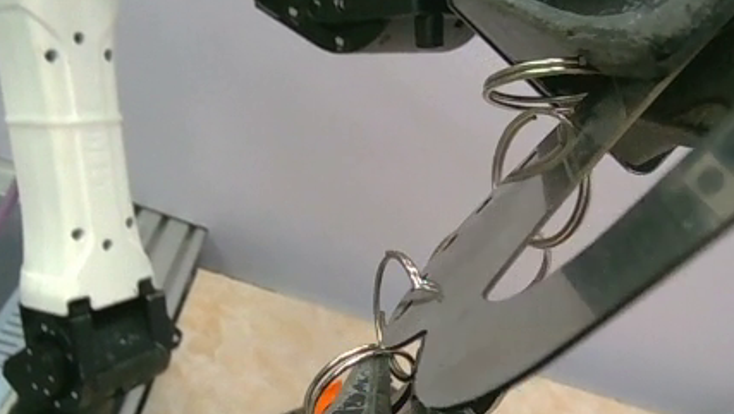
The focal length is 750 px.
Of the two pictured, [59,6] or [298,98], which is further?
[298,98]

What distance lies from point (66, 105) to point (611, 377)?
2.353ft

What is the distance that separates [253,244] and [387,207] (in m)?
0.155

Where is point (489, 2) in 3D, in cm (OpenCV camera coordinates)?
(2.3, -3.9, 14.3)

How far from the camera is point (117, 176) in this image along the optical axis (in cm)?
46.3

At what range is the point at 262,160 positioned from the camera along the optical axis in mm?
773

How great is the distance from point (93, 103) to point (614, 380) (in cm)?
71.3

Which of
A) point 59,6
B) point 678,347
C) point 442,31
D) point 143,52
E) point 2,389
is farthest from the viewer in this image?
point 678,347

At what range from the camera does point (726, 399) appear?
3.004 ft

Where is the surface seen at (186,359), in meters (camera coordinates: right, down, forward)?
(-0.159, 0.136, 0.664)

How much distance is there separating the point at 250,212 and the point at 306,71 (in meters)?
0.171

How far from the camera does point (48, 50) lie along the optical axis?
0.430 meters

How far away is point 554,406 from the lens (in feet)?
2.611

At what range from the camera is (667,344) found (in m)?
0.872

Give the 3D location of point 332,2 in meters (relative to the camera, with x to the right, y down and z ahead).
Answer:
(-0.012, -0.073, 0.276)

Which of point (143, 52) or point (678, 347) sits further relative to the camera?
point (678, 347)

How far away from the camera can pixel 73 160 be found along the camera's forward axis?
17.45 inches

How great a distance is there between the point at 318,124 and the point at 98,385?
14.27 inches

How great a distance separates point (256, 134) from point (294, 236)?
0.403ft

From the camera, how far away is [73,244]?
1.475 feet

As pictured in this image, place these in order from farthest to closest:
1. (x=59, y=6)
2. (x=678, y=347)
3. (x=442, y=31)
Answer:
(x=678, y=347) > (x=59, y=6) > (x=442, y=31)

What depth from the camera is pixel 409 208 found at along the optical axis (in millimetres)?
792
